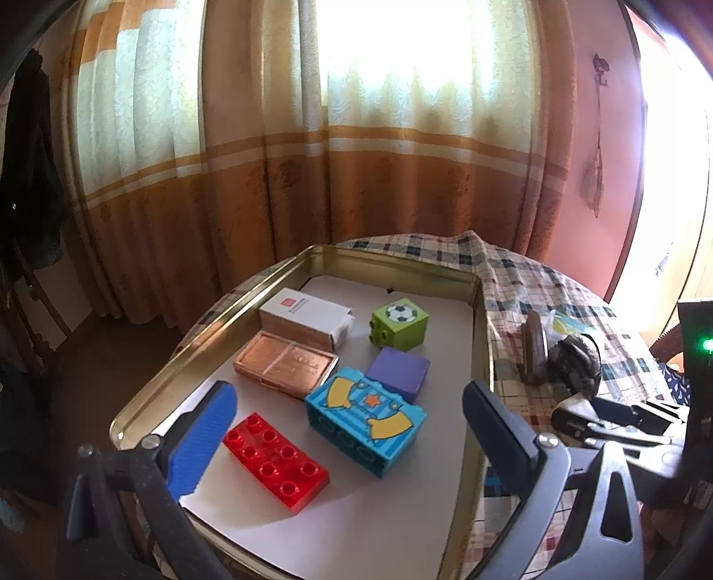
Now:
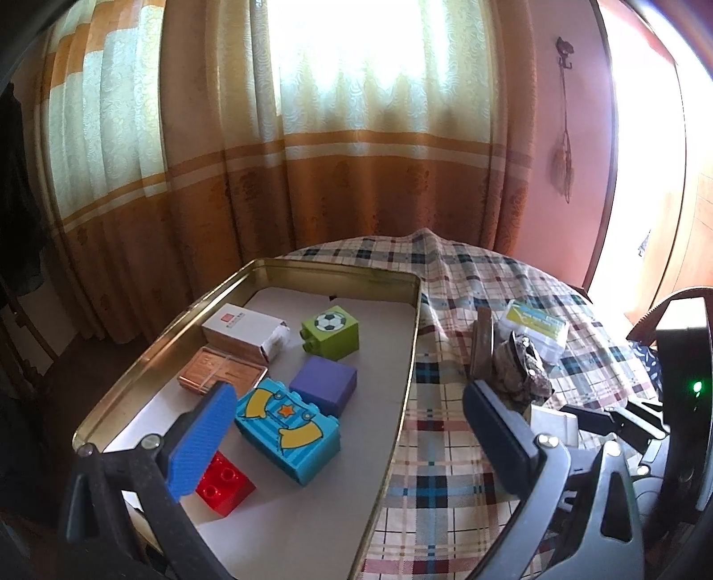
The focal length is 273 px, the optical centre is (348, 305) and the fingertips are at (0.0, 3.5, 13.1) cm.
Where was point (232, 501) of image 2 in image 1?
[308, 497]
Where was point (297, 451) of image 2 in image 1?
[389, 441]
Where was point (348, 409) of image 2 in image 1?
[419, 400]
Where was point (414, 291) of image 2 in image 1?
[474, 290]
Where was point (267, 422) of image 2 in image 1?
[352, 412]
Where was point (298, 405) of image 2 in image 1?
[383, 394]
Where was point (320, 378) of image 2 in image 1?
[396, 368]
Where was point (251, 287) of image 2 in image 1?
[305, 274]
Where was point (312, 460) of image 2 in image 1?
[401, 451]
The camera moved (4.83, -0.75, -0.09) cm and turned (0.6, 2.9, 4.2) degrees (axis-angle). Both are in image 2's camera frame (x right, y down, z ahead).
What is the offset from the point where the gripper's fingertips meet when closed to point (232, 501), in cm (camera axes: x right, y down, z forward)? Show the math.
Match in image 1: (308, 497)
Lens distortion: too large to triangulate
Depth ≈ 11.9 cm
Right of the camera ≈ -6.8 cm
Down from the camera ≈ 11.5 cm
Offset = (right, down, depth) − fingertips = (-6.8, 11.5, 11.9) − (0.0, 3.5, 13.1) = (-6.8, 8.0, -1.2) cm
Is that point where the fingertips would close? no
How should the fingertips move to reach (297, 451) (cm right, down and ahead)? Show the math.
Match in image 1: (389, 441)
Lens distortion: too large to triangulate
Depth ≈ 13.2 cm
Right of the camera ≈ -2.8 cm
Down from the camera ≈ 8.0 cm
Offset = (right, down, depth) − fingertips = (-2.8, 8.0, 13.2) − (0.0, 3.5, 13.1) = (-2.8, 4.5, 0.1) cm
Is that point where the fingertips would close? no
